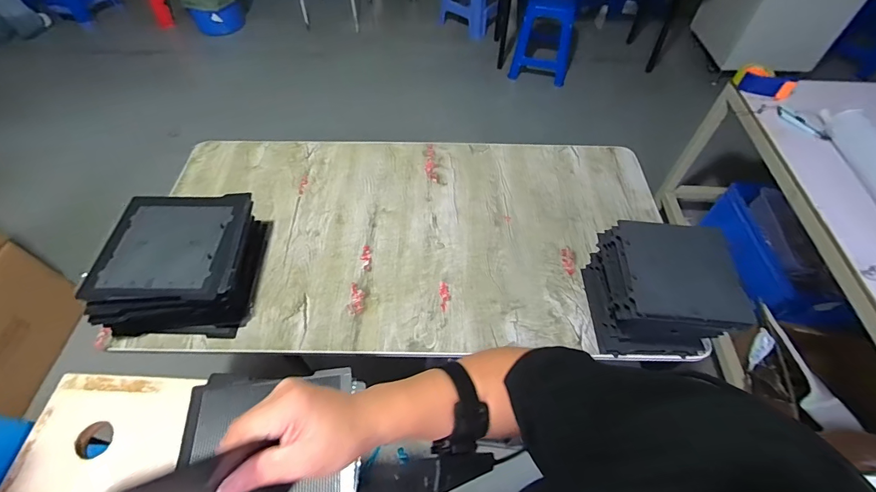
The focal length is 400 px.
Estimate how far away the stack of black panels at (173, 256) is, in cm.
78.8
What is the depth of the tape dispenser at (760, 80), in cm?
139.9
